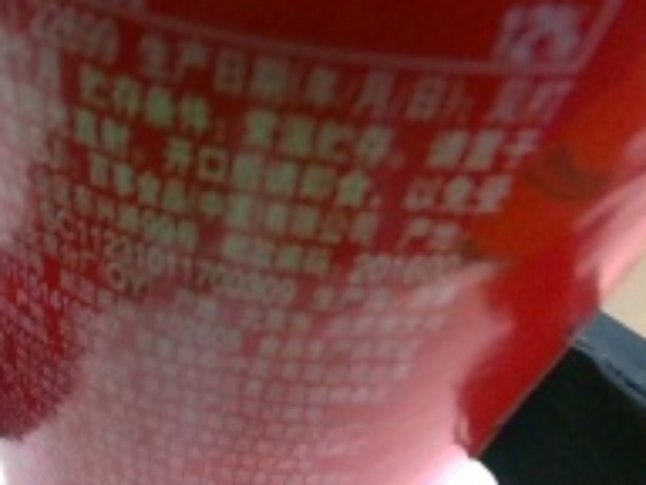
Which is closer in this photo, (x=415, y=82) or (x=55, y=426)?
(x=415, y=82)

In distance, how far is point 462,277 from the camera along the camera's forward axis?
5.0 centimetres

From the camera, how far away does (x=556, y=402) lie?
0.091 meters

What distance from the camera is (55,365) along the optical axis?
0.058 m

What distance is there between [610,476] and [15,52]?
73mm

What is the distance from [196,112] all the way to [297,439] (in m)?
0.031

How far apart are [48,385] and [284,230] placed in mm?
29

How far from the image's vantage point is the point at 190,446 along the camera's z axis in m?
0.061

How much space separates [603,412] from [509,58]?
56 millimetres

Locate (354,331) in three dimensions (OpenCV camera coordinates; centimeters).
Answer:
(0.2, 0.6, 5.2)

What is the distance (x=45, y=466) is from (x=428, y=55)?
57 millimetres

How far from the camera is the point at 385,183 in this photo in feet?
0.143

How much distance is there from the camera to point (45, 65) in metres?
0.040

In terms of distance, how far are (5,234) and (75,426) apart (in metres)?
0.021

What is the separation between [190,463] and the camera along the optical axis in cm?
6.2

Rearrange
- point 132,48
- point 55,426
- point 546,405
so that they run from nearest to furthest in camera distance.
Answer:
point 132,48 < point 55,426 < point 546,405

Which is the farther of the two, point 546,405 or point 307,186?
point 546,405

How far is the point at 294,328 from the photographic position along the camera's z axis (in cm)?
5.1

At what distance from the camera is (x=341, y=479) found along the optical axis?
0.219ft

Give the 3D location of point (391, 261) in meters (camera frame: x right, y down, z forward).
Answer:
(0.004, 0.001, 0.048)

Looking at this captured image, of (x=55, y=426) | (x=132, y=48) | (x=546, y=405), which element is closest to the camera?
(x=132, y=48)

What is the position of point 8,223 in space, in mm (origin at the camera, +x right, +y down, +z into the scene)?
(-23, -1, 50)
